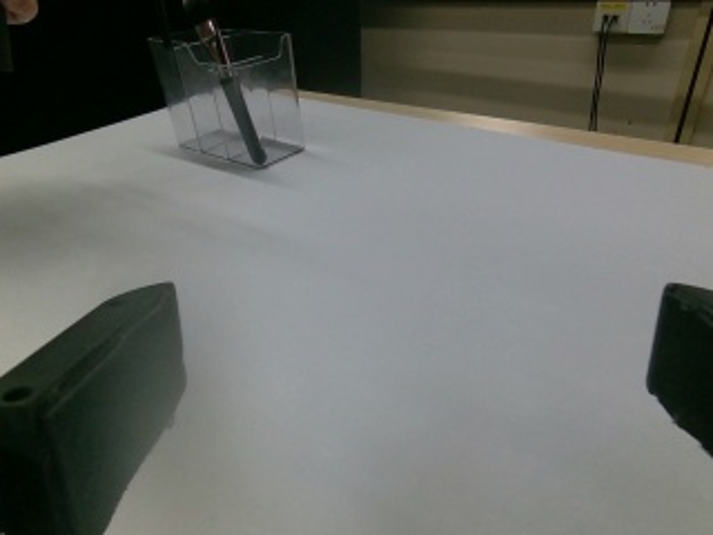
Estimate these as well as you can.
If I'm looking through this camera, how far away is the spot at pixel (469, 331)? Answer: 23.0 centimeters.
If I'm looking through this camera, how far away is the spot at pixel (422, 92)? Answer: 162.7 centimeters.
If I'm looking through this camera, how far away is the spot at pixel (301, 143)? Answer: 44.8 centimeters.
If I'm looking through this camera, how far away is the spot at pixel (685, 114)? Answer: 123.6 centimeters.
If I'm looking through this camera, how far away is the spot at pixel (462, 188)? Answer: 36.0 centimeters.
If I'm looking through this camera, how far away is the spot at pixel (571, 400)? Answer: 19.0 centimeters.
